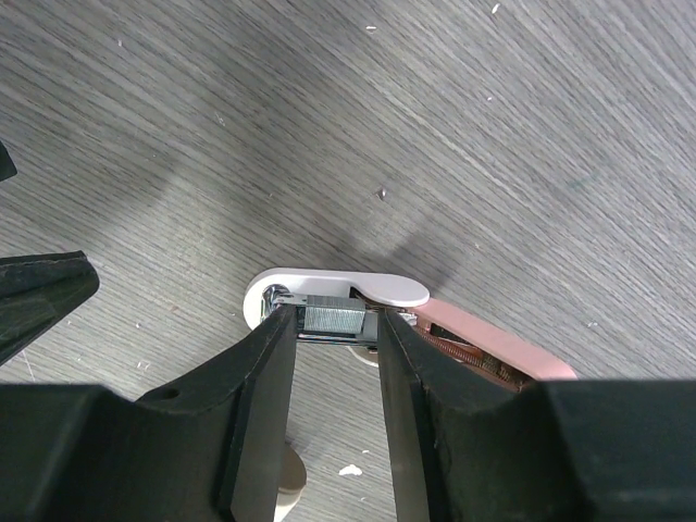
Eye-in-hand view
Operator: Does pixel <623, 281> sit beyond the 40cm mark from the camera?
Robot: No
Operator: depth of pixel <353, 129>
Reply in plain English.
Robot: Measured from the camera, pixel <353, 129> is 14.8cm away.
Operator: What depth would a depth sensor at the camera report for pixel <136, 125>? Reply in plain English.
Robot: Pixel <136, 125> is at a depth of 13.7cm.
